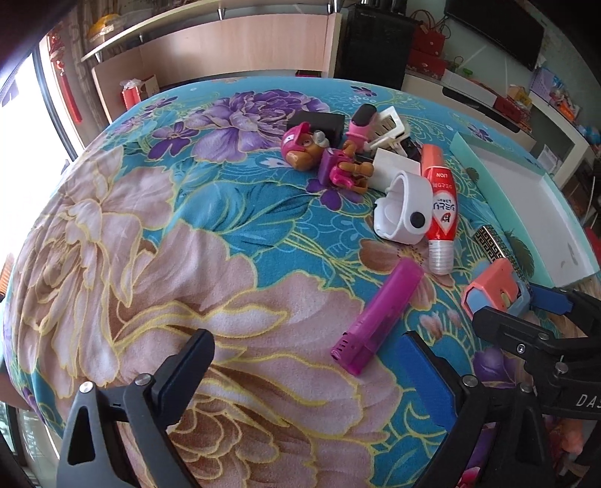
Say the depth of the spot at <146, 307>. (Unit: mm) Number only.
121
Camera-to-spot at <193, 251> range? (Unit: mm) Number only.
141
The spot at <384, 388> is less than 46 millimeters from camera, true?
No
What is the true 3D distance from the spot at <397, 452> to the spot at <248, 372>? (Unit: mm) Number only.
95
Along the viewing direction, how far away is the spot at <409, 108>? (Unit: mm) Number only.
292
Which one is less deep in the scene, the spot at <321, 194> or the spot at <248, 372>?
spot at <248, 372>
